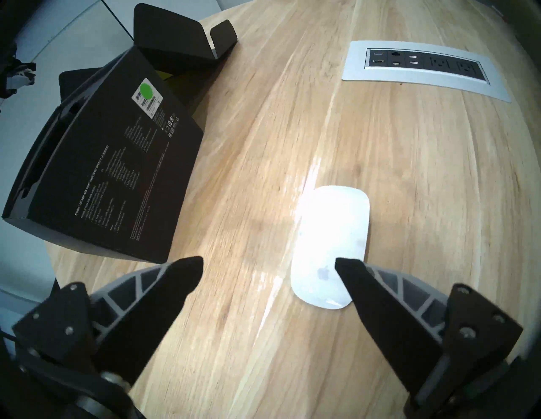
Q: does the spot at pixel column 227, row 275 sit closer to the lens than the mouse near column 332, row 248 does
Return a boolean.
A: False
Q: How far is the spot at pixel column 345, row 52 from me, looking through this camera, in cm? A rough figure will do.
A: Roughly 30 centimeters.
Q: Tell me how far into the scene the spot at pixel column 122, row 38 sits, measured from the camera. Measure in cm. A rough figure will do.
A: Roughly 142 centimeters.
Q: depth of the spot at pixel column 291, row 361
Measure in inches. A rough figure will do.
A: Roughly 6 inches.
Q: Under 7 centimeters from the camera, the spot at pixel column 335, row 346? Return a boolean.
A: False
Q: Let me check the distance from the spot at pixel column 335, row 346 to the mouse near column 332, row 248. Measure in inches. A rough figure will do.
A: Roughly 3 inches.
